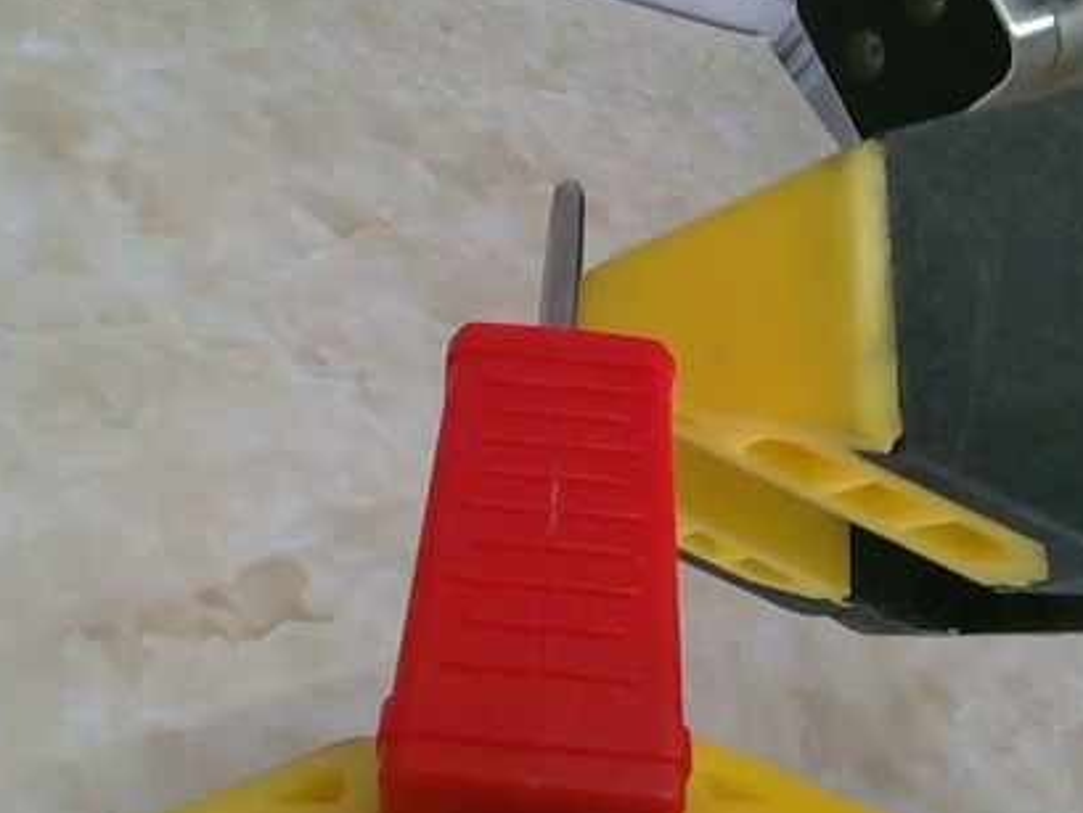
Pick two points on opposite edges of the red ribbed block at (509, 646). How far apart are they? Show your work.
True size ≈ 2.0 cm
Endpoints: (401, 646), (679, 646)
Size in pixels = 679 − 401 = 278 px
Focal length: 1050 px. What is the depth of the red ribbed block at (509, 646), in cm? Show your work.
Distance from the camera = focal length × true size ÷ size in pixels = 1050 × 2.0 ÷ 278 = 7.6 cm
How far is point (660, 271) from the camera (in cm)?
12.3
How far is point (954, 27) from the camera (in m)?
0.173
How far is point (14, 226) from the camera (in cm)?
37.6
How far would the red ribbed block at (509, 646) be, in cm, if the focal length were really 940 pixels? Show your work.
Distance from the camera = focal length × true size ÷ size in pixels = 940 × 2.0 ÷ 278 = 6.8 cm
